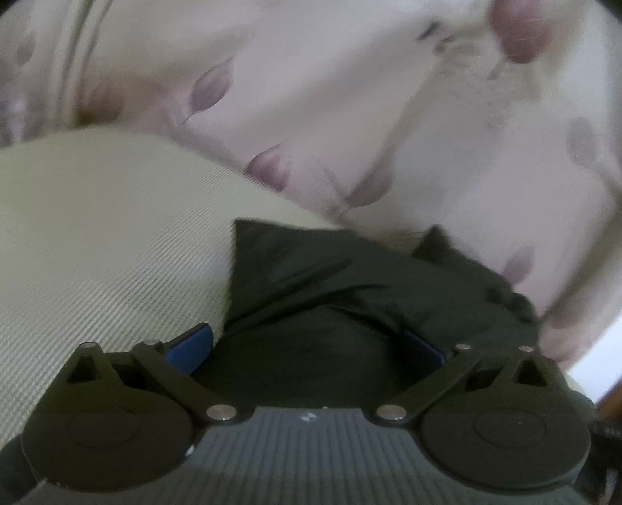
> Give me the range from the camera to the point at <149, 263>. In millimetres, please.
~168 mm
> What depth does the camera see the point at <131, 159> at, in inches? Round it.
~10 in
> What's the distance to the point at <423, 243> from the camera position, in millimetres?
~329 mm
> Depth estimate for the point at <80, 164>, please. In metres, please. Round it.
~0.21 m
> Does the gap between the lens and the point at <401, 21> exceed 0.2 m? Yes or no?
Yes
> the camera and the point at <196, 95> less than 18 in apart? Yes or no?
Yes
